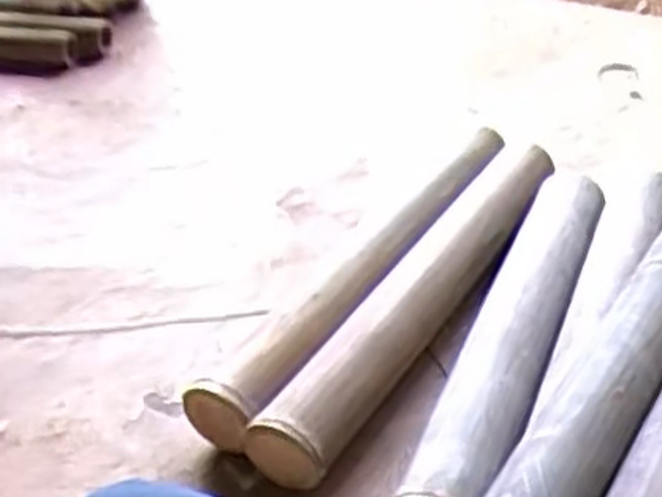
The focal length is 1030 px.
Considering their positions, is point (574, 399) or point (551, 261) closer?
point (574, 399)

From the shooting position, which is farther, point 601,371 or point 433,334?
point 433,334

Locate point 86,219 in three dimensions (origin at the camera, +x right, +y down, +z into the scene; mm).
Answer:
(-303, -35, 1309)

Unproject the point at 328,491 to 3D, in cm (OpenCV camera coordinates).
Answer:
(-0.2, 20.5, 85.8)

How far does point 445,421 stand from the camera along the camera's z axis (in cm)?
83.9

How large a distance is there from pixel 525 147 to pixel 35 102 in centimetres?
75.7

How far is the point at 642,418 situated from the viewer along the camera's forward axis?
30.21 inches

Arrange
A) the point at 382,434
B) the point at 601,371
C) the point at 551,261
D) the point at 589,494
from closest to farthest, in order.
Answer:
the point at 589,494, the point at 601,371, the point at 382,434, the point at 551,261

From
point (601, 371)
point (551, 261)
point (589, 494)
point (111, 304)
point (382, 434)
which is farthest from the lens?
point (111, 304)

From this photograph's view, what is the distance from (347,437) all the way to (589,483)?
0.855 feet

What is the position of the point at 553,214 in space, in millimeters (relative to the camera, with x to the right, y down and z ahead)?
(251, -38, 1151)

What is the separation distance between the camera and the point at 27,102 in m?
1.589

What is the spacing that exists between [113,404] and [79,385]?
0.167 feet

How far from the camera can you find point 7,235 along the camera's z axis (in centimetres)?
130.9

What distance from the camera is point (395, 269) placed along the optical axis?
1.052 m

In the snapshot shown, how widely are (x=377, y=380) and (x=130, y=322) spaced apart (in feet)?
1.046

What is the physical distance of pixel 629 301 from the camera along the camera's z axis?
0.866m

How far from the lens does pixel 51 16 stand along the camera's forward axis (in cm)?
167.8

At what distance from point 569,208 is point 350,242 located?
0.833ft

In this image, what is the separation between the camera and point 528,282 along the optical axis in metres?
1.008

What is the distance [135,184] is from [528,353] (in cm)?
66.2

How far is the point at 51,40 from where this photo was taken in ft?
5.340

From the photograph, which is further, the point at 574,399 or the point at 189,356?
the point at 189,356
